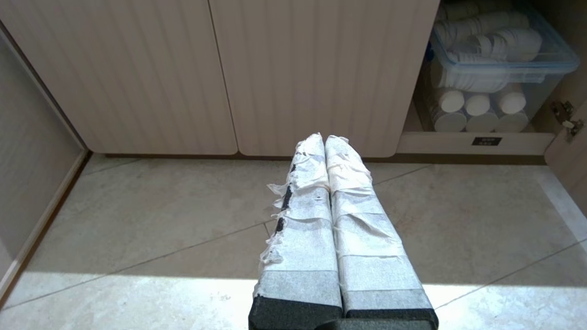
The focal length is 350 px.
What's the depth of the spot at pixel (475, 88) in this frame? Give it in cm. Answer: 83.9
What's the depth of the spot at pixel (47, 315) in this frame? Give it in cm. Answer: 73.9
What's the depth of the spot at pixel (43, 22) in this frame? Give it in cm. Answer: 68.9
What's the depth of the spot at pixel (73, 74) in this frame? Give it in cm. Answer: 78.1
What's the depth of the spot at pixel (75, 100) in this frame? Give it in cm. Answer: 84.2
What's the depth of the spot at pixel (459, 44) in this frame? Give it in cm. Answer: 88.5
